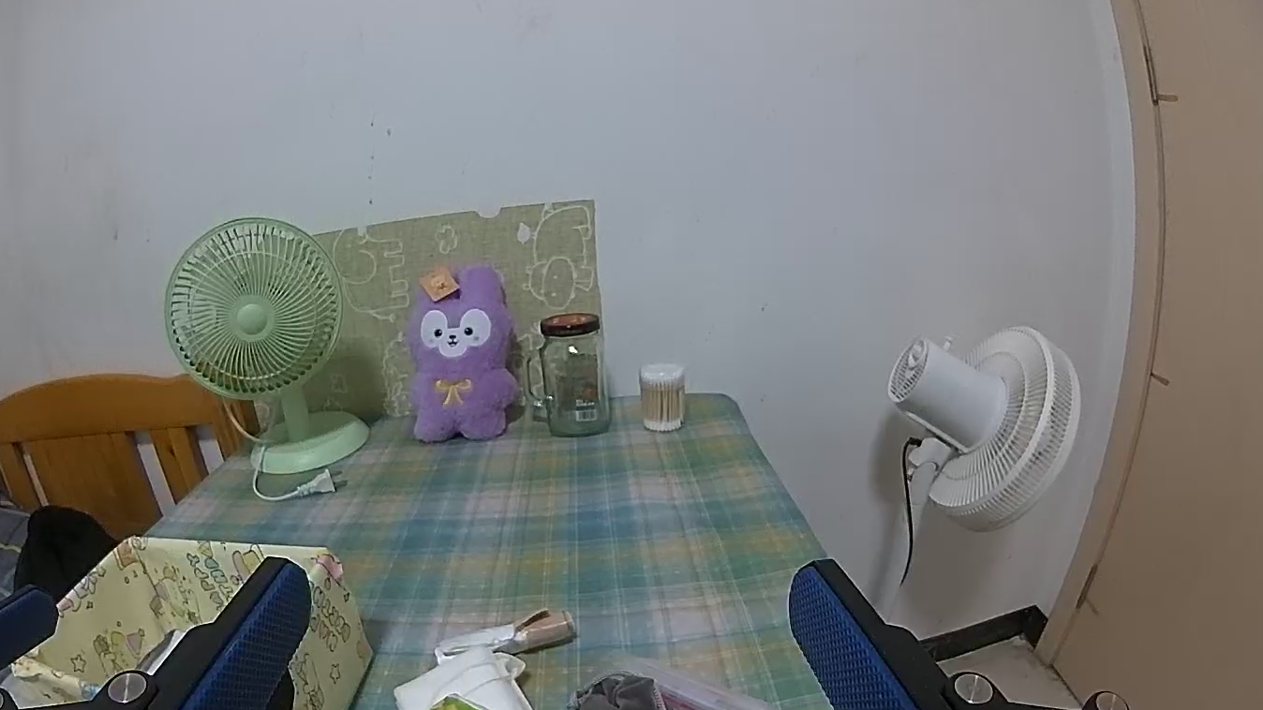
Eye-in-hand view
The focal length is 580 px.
### A vertical partition drawn in the image halfway between the white fan and the purple plush toy splits the picture in two. Which part holds the white fan: left or right?
Right.

### If a cloth is pulled across the picture starting from the right edge, which gets covered first: the white fan or the purple plush toy?
The white fan.

